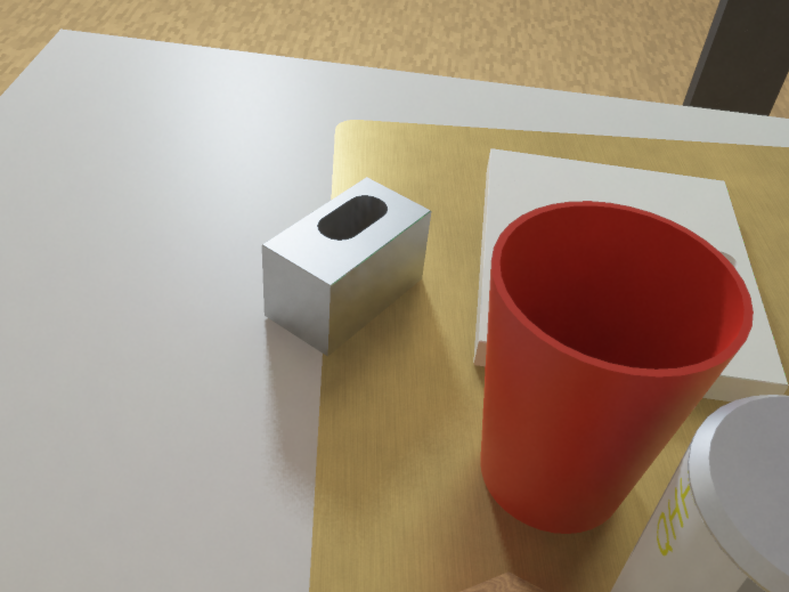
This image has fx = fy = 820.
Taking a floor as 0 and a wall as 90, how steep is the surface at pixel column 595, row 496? 83°
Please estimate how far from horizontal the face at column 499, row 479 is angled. 83°
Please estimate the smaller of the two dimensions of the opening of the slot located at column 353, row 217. 20 millimetres
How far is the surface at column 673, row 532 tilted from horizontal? 90°
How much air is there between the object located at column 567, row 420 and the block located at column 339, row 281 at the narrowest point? 77 millimetres
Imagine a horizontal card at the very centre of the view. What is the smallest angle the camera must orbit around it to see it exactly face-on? 48°
